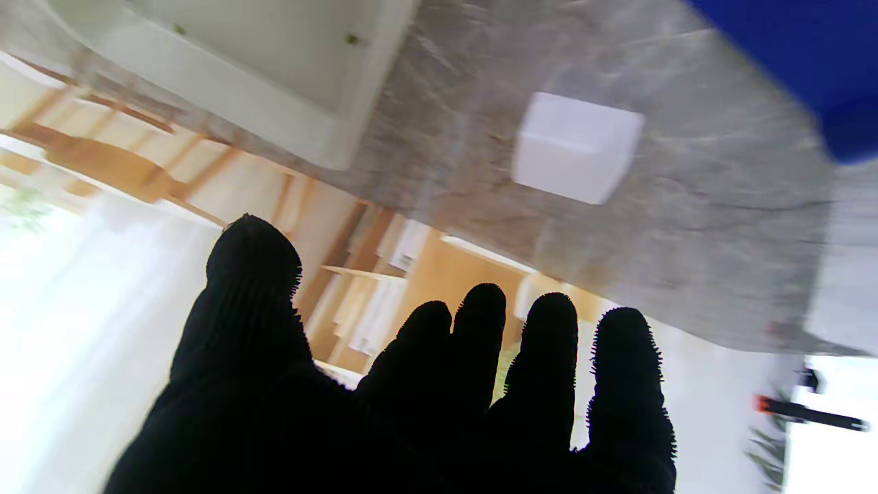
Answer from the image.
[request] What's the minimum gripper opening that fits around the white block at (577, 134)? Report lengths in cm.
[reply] Probably around 5.9 cm.
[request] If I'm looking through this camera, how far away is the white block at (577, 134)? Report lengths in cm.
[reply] That's 19.8 cm.
